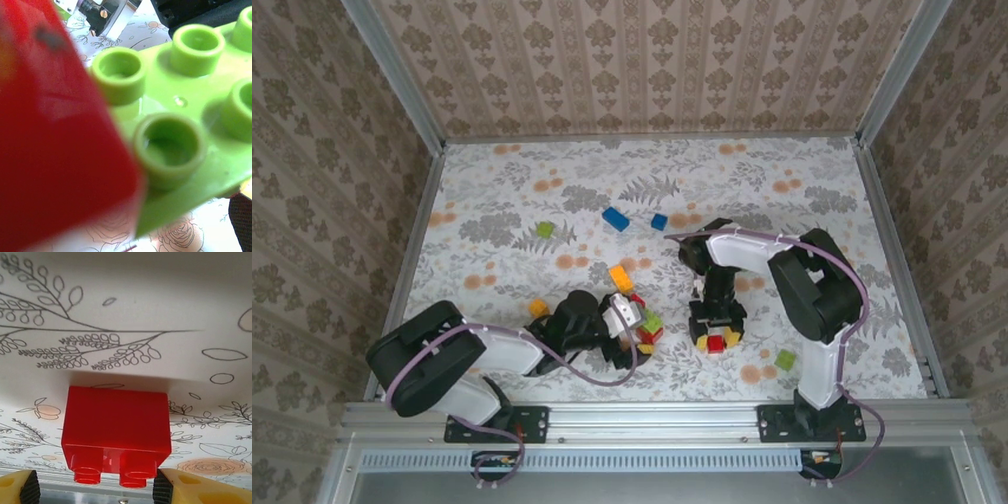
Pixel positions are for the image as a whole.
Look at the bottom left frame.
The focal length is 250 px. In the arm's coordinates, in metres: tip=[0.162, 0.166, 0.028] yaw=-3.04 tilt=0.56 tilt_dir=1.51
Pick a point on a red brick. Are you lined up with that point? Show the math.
Red brick: pixel (116, 427)
Spot straight below the gripper: (100, 424)
Error right in the picture ≈ 0.005 m
Error up in the picture ≈ 0.027 m
Picture right, in the arm's axes = (cos(yaw), sin(yaw)) = (cos(-3.04), sin(-3.04)) = (-0.995, -0.101)
Picture up, in the arm's axes = (-sin(yaw), cos(yaw)) = (0.101, -0.995)
Move = error right * picture right + error up * picture up = 0.005 * (-0.995, -0.101) + 0.027 * (0.101, -0.995) = (-0.002, -0.027) m
Goal = tip + move = (0.162, 0.166) + (-0.002, -0.027) = (0.160, 0.139) m
Length of the move = sqrt((-0.002)^2 + (-0.027)^2) = 0.027 m
Lined up (within 0.02 m)? 0.027 >= 0.02, so no
